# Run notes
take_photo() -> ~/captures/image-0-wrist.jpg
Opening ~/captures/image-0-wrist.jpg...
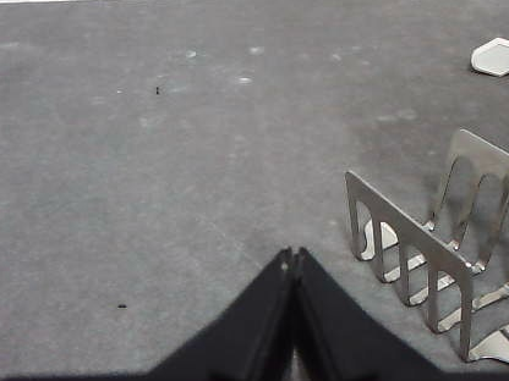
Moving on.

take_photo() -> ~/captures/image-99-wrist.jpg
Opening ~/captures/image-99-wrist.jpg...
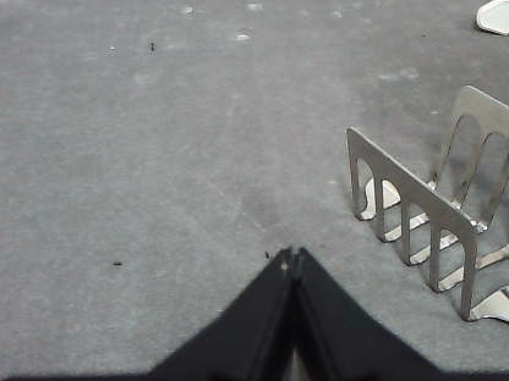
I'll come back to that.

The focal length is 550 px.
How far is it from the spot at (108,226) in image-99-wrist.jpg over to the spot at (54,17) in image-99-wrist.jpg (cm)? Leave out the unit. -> 30.1
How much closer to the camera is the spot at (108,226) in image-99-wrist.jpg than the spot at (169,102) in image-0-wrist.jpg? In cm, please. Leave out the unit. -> 16.4
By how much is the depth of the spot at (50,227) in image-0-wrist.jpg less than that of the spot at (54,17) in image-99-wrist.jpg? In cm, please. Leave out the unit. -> 18.0
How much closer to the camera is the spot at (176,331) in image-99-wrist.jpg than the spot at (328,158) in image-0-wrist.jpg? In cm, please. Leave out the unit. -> 14.0
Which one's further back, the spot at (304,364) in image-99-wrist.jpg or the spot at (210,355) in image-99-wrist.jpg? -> spot at (304,364) in image-99-wrist.jpg
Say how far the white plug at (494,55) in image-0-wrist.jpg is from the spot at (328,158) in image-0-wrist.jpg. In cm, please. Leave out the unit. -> 21.6
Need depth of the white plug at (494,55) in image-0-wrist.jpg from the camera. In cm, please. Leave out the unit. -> 48.4
